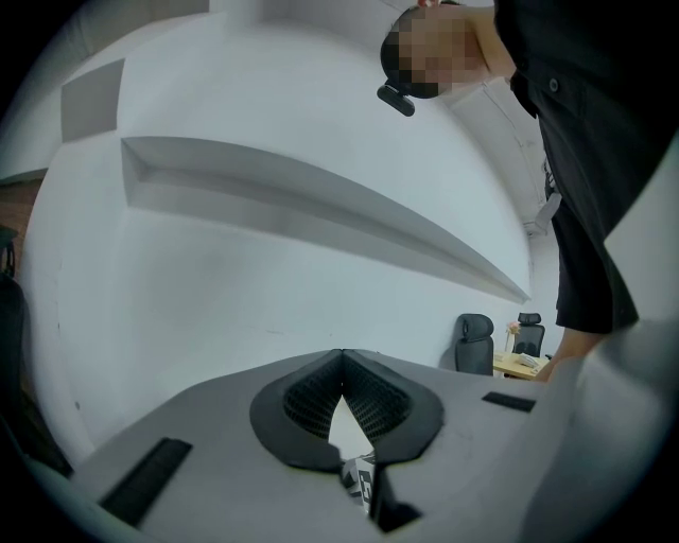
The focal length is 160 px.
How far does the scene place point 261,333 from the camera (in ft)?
1.389

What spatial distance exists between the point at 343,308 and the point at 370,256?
0.724ft

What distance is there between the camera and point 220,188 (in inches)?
15.60

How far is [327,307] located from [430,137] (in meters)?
0.999

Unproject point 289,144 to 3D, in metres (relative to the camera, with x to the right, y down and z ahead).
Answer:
(-0.130, -0.319, 0.333)

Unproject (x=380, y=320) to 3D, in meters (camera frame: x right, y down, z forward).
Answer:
(0.154, 0.194, 0.595)

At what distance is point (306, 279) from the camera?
1.616 ft

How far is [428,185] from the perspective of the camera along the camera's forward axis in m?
0.555

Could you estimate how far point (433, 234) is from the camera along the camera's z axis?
637 millimetres

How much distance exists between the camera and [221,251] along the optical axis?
15.55 inches

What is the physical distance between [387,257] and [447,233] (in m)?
0.285

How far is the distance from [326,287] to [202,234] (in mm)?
414

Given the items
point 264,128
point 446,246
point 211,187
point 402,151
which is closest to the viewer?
point 264,128

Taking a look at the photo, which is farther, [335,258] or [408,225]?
[408,225]

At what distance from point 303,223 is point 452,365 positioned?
3.855 feet

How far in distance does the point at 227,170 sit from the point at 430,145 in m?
0.896

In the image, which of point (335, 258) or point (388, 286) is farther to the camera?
point (388, 286)

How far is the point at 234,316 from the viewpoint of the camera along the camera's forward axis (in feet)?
1.305

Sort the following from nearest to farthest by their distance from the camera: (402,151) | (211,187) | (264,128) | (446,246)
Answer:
(264,128) → (211,187) → (402,151) → (446,246)

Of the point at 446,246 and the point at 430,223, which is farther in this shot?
the point at 446,246

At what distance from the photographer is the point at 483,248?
0.756 m

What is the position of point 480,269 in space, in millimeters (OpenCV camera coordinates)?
(1075, -7, 1007)

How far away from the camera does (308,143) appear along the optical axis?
35.4 centimetres
